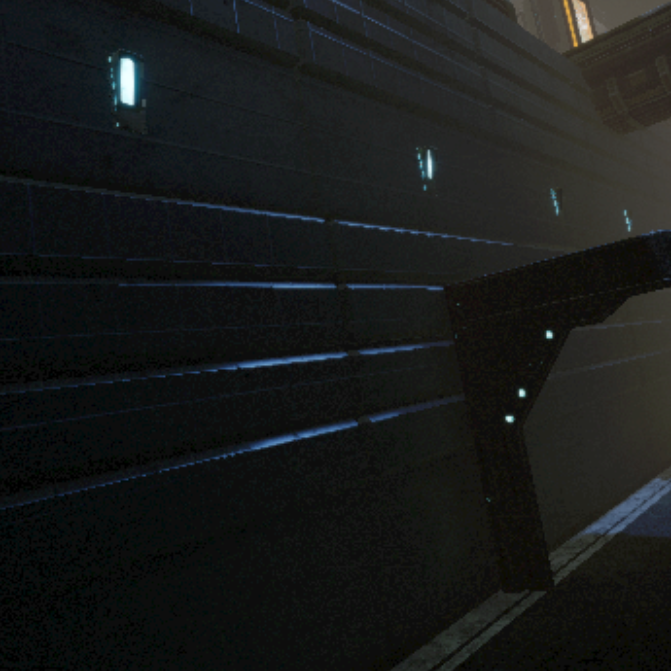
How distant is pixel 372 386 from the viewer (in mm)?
8788

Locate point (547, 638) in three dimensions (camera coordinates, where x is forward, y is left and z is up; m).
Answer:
(8.45, -2.69, -3.86)

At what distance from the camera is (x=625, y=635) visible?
8280 millimetres

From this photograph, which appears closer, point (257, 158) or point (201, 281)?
point (201, 281)

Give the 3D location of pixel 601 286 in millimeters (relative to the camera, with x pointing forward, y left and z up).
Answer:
(9027, -3727, 714)

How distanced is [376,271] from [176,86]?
386 cm

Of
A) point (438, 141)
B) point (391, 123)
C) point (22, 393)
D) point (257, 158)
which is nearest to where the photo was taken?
point (22, 393)

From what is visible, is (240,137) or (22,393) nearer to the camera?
(22,393)

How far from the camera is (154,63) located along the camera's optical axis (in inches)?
279

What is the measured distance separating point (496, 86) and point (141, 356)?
1126cm

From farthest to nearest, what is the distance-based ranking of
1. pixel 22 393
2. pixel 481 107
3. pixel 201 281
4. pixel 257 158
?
pixel 481 107 > pixel 257 158 > pixel 201 281 > pixel 22 393

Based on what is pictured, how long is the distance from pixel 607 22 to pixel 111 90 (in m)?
48.8

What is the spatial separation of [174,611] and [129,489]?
137 cm

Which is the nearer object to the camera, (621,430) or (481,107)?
(481,107)

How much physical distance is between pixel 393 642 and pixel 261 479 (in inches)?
128

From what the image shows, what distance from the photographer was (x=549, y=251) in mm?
14431

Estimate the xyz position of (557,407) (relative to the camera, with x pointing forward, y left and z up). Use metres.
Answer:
(13.16, -4.48, -1.42)

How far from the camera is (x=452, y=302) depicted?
10.6 meters

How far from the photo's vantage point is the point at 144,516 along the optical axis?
5882mm

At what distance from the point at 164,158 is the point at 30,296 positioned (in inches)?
97.1

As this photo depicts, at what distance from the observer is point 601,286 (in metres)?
9.03

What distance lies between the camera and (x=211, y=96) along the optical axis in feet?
25.2

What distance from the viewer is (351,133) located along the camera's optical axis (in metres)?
9.84
